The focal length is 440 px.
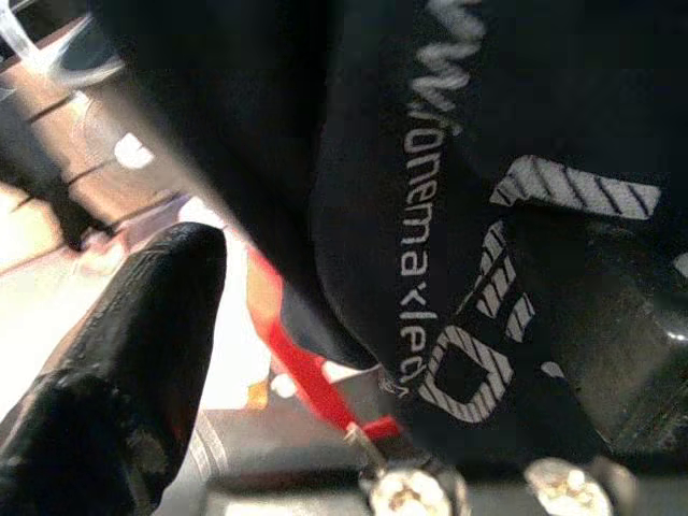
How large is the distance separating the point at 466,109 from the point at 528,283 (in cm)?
4.1

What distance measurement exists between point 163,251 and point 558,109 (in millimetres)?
73

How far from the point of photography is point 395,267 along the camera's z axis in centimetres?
10.6

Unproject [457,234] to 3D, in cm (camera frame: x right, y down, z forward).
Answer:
(2.7, -0.4, 10.4)

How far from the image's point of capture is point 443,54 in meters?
0.067

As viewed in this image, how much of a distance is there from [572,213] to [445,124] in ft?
0.100

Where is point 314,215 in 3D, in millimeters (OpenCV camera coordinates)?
(-7, -8, 94)

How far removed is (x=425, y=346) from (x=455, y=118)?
77 millimetres

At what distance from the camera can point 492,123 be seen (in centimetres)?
8.0

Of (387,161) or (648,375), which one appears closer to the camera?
(648,375)

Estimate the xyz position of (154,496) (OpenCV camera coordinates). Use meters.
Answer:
(-0.029, 0.037, 0.065)

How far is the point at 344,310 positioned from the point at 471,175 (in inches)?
1.84

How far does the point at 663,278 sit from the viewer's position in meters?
0.064

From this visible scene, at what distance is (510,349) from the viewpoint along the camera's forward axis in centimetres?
13.5

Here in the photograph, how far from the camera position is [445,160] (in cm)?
9.0

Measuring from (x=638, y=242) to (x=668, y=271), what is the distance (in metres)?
0.010

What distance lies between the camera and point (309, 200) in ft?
0.310

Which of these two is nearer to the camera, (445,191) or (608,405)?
(608,405)

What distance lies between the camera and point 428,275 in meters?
0.112

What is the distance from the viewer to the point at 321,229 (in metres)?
0.095

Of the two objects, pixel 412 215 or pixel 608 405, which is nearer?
pixel 608 405
